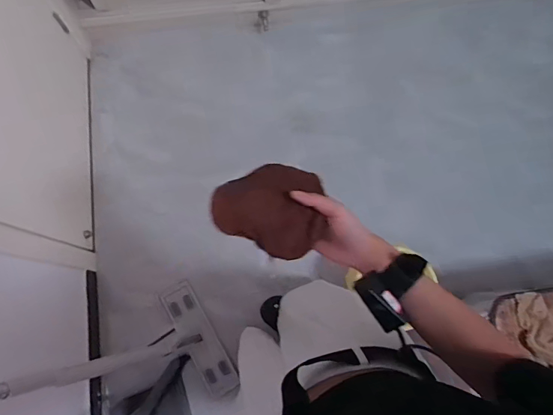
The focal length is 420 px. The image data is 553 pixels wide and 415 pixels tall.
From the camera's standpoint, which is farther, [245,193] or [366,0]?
[366,0]

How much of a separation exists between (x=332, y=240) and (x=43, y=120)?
1.29 meters

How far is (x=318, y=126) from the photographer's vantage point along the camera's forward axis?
75.31 inches

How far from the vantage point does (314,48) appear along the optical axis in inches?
67.88

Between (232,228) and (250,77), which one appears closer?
(232,228)

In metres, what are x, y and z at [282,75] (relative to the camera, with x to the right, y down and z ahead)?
(0.028, -0.589, 1.853)

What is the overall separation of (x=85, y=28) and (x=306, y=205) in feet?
5.05

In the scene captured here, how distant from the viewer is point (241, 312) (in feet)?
4.94

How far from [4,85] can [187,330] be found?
97.9 cm

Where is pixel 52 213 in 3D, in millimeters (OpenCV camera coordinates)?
(-748, 21, 1392)

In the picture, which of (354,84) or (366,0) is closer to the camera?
(366,0)

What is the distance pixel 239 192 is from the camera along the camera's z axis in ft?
1.69

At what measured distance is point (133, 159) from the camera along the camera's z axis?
169.4 cm

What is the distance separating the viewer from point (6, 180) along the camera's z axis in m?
1.25

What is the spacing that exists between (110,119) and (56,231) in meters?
0.50

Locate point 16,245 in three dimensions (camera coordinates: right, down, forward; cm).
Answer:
(-69.6, 10.1, 111.2)

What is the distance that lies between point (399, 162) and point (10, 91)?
4.975 ft

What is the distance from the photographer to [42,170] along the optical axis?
1.38 meters

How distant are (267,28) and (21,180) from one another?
3.648ft

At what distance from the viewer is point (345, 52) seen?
5.412ft

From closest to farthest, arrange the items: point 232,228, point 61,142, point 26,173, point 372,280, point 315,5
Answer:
1. point 372,280
2. point 232,228
3. point 26,173
4. point 61,142
5. point 315,5

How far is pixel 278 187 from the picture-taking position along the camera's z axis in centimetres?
50.8

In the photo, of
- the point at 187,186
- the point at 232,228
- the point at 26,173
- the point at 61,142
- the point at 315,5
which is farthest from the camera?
the point at 187,186
